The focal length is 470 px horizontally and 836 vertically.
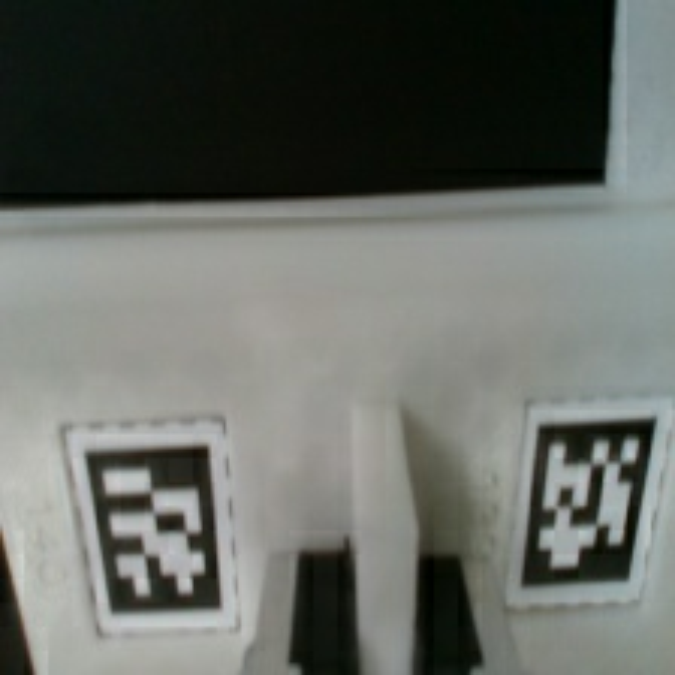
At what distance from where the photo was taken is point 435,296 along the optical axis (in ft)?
0.231

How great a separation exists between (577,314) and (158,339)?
0.063m

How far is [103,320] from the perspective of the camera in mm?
70

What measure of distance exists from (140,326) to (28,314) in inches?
0.63

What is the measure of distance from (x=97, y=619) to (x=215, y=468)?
0.089 feet

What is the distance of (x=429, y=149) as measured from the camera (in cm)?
8.4

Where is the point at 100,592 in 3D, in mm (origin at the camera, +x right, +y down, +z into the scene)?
(-41, 25, 81)

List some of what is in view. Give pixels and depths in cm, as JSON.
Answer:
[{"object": "cabinet", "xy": [332, 332], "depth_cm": 7.1}]

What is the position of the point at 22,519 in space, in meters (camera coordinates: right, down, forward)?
(-0.052, 0.017, 0.077)

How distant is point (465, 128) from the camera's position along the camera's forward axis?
0.083 metres

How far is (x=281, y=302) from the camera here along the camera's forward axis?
0.230 feet

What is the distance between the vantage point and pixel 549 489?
7.8 centimetres

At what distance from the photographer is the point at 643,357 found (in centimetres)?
7.4

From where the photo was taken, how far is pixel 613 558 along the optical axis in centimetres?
8.1

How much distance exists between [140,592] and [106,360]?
2.4cm
